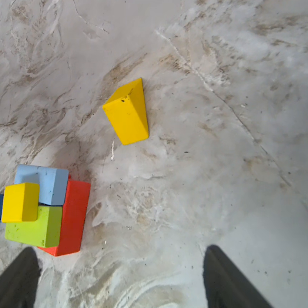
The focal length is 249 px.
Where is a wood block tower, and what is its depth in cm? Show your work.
Pixel: (47, 210)
Edges: (3, 203), (85, 217)
Apparent size = √((85 − 3)² + (217 − 203)²) = 83 px
Actual size ≈ 7.3 cm
Distance = focal length × actual size / apparent size = 249 × 7.3 / 83 = 21.9 cm
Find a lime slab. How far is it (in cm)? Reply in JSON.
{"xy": [35, 229], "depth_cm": 21.0}
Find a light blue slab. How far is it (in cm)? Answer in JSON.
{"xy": [52, 184], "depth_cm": 21.2}
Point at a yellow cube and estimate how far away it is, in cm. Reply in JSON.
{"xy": [21, 203], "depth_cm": 20.7}
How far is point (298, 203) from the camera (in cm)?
15.0
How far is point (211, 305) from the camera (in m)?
0.09
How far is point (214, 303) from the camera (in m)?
0.08
